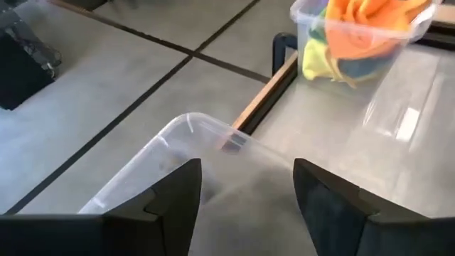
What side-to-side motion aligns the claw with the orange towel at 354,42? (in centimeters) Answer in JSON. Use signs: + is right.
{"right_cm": 18.8}

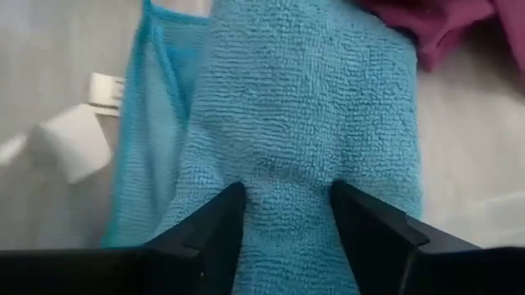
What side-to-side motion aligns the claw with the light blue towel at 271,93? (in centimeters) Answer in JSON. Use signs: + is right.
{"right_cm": -0.9}

